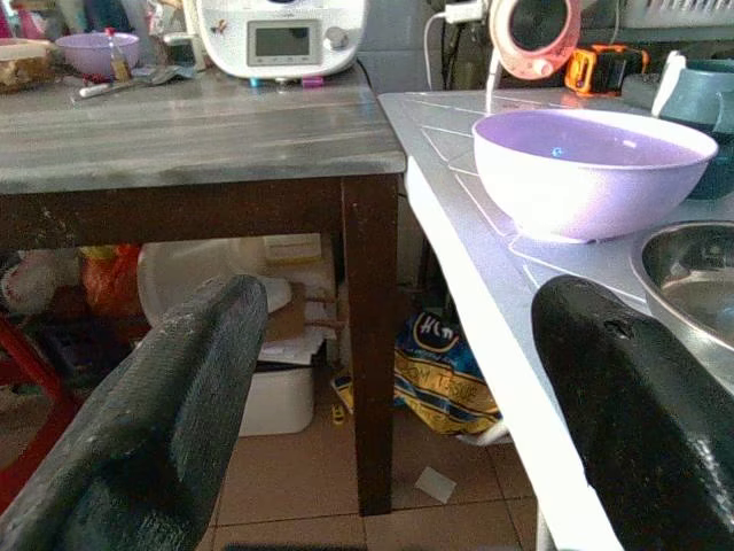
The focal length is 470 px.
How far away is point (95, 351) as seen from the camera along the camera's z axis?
1.129 metres

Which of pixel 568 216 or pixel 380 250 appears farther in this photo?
pixel 380 250

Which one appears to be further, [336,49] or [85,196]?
[336,49]

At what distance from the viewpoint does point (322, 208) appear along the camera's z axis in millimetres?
518

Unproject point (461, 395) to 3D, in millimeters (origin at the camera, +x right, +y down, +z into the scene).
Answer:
(166, 223, 856)

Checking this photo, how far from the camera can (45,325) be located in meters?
1.060

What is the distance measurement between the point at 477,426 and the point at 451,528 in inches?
8.05

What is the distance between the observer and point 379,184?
495mm

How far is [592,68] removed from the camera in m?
0.678

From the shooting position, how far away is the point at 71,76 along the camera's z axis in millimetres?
835

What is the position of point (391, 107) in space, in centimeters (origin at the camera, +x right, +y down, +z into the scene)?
(3.0, -24.0, 67.5)

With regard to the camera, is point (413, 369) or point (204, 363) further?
point (413, 369)

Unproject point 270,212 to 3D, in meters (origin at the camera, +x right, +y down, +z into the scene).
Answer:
(-0.111, -0.067, 0.516)

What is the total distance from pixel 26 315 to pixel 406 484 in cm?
90.7

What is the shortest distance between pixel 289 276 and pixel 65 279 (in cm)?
54.9

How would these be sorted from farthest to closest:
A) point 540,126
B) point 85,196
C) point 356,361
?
point 356,361, point 85,196, point 540,126

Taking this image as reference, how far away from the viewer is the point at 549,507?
18.0cm

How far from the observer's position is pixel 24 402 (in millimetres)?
1094

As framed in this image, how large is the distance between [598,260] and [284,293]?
77.8 cm

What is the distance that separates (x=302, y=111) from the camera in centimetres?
63.2

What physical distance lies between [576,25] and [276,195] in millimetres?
533

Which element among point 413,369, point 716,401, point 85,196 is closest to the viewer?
point 716,401

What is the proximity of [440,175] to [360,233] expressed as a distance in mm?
139
